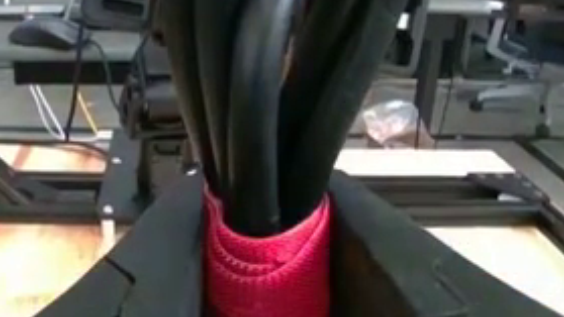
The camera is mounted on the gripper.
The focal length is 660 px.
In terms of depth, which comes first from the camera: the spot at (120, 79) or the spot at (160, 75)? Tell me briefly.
The spot at (160, 75) is nearer.
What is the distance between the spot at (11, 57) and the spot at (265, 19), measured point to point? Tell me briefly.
Just about 0.877 m.
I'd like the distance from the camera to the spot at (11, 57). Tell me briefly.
I'd say 0.863 m.
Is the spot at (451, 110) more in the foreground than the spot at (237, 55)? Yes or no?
No.
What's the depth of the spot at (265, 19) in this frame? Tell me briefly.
It's 0.079 m away.
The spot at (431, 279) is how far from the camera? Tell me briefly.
It's about 0.073 m away.
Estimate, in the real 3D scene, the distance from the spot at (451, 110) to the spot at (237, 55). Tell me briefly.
They're about 3.401 m apart.
